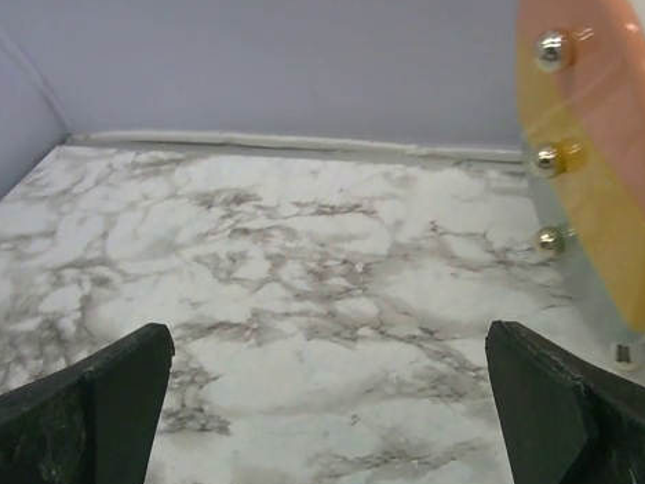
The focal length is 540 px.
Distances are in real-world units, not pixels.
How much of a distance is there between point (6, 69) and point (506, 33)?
71.5 cm

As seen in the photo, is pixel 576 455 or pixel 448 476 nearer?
pixel 576 455

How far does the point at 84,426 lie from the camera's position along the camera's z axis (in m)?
0.100

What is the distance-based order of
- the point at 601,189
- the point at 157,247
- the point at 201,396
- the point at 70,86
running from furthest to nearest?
1. the point at 70,86
2. the point at 157,247
3. the point at 201,396
4. the point at 601,189

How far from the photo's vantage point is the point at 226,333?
1.656 ft

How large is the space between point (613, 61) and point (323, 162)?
1.368 ft

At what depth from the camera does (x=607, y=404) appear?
3.27 inches

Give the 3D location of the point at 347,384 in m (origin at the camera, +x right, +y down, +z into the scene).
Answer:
(0.020, 0.113, 0.428)

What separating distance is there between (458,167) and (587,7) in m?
0.307

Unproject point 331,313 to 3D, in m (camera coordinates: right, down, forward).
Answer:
(0.008, 0.064, 0.482)

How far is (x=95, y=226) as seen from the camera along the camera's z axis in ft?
2.260

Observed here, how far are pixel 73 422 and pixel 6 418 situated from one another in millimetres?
13

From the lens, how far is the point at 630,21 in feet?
0.736

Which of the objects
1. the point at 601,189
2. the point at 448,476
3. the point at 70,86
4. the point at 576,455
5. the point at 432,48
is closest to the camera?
the point at 576,455

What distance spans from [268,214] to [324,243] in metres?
0.090

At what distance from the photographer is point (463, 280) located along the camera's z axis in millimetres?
461

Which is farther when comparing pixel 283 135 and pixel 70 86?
pixel 70 86

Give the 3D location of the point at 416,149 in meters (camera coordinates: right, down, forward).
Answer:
(0.105, -0.102, 0.603)

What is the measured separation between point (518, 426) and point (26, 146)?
0.912 m

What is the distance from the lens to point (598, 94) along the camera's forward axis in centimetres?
26.4

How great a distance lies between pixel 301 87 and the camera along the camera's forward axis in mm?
629

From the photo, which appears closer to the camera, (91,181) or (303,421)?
(303,421)

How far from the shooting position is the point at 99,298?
0.593m
